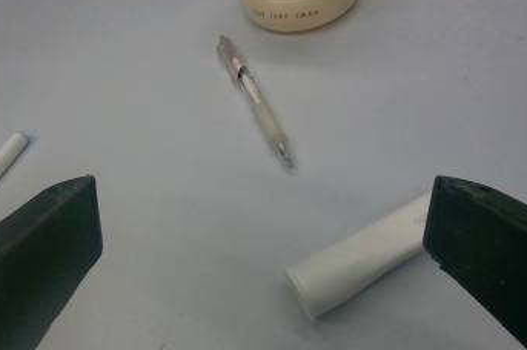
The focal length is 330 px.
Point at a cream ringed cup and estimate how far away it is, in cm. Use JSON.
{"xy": [300, 3], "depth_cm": 25.0}
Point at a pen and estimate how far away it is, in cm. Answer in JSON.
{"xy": [255, 102], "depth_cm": 23.8}
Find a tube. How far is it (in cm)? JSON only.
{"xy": [358, 263], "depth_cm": 14.2}
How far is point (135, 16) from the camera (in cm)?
36.4
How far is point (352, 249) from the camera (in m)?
0.146
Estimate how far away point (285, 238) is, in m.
0.181
